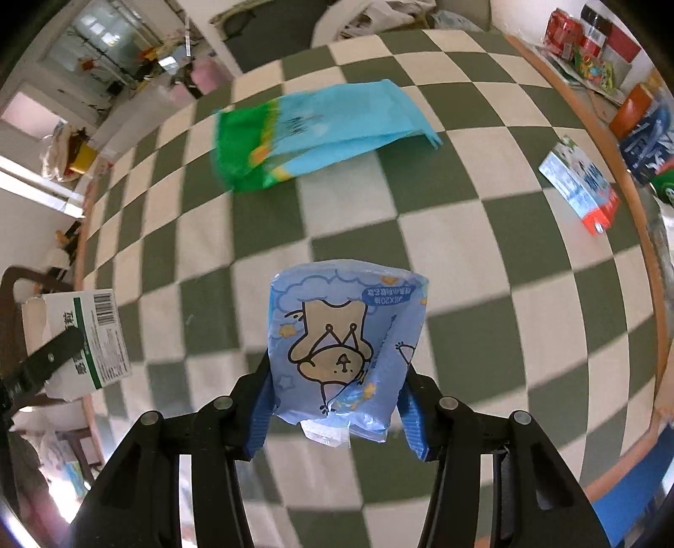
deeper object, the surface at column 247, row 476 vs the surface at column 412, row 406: The surface at column 247, row 476.
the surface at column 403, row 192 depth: 194 millimeters.
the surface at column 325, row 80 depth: 235 millimeters.
